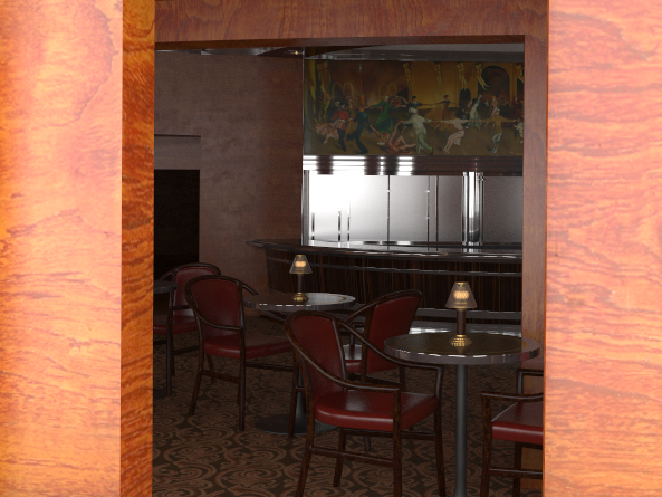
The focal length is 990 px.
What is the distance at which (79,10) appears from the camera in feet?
7.15

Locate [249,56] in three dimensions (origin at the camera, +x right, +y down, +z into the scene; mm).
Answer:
(-1107, -2619, 13493)

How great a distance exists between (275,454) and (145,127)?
328cm

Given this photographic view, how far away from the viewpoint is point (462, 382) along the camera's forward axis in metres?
4.06

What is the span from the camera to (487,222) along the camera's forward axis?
1406 centimetres

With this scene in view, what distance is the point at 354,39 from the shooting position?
182 inches

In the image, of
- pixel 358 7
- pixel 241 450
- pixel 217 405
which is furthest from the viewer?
pixel 217 405

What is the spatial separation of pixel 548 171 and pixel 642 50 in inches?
12.1

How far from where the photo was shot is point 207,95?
13.5m

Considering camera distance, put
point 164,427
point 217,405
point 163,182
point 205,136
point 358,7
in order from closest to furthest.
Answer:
point 358,7
point 164,427
point 217,405
point 205,136
point 163,182

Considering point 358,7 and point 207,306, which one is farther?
point 207,306

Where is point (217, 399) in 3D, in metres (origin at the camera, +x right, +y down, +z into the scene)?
(-0.72, 0.96, 6.44)

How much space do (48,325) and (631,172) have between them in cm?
130

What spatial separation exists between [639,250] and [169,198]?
82.4ft

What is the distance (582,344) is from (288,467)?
309 centimetres

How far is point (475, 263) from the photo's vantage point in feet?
36.4

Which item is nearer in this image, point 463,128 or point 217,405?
point 217,405

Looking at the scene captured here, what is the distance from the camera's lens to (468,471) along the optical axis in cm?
476

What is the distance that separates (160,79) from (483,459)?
10328 mm

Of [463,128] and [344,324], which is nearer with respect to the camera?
[344,324]

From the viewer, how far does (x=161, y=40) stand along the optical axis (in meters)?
4.81

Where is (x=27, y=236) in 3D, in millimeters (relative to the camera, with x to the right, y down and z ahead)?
(-667, -29, 2239)

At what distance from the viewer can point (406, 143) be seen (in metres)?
13.8
